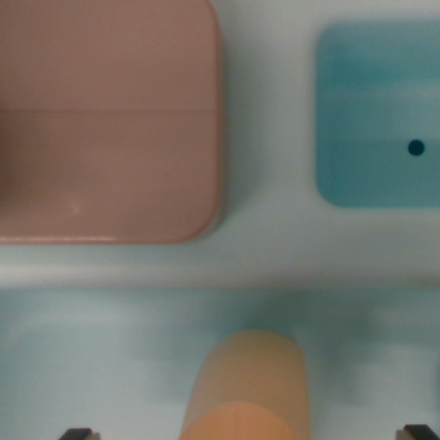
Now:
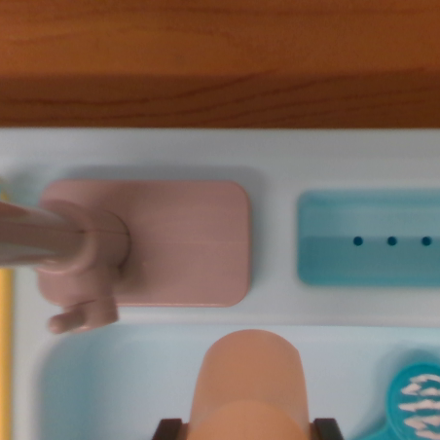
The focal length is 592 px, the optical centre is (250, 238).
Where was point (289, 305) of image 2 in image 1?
[302, 245]
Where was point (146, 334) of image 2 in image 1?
[61, 314]
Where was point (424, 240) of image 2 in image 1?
out of view
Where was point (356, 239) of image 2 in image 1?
[414, 145]
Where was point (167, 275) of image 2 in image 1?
[49, 177]
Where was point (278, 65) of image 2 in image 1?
out of view
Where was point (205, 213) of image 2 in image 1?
[127, 47]
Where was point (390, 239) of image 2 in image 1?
out of view
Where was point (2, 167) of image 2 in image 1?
out of view
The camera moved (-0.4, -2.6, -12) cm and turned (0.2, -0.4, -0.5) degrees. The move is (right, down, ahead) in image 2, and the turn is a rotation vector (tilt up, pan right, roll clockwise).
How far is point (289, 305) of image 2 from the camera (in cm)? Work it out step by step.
Match in image 1: (302, 245)
Lens distortion: small
With the camera's turn undone = (302, 245) rotated by (-0.2, 0.4, 0.5) degrees = (306, 248)
Shift in y = 248 - 305 = -57 px
Pixels from centre = 248 - 238 = 10 px
Depth = (focal length * move down - pixels from centre * move ahead) / shift = (592 * (-2.6) - 10 * (-12)) / (-57) = (-1539.2 - (-120)) / (-57) = -1419.2 / (-57) = 24.9 cm
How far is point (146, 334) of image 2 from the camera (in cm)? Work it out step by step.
Match in image 1: (61, 314)
Lens distortion: small
With the camera's turn undone = (61, 314) rotated by (-0.2, 0.4, 0.5) degrees = (65, 314)
Shift in x = 65 - 146 = -81 px
Pixels from centre = 65 - 250 = -185 px
Depth = (focal length * move right - pixels from centre * move ahead) / shift = (592 * (-0.4) - (-185) * (-12)) / (-81) = (-236.8 - 2220) / (-81) = -2456.8 / (-81) = 30.3 cm
